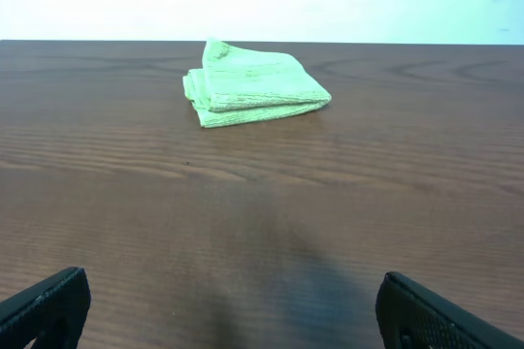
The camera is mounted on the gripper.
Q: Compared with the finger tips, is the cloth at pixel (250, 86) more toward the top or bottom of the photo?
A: top
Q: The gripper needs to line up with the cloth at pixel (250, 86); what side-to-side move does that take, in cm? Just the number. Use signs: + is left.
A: -2.4
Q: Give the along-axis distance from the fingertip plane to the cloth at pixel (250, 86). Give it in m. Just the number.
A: 0.312
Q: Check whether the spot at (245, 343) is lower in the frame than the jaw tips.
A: yes
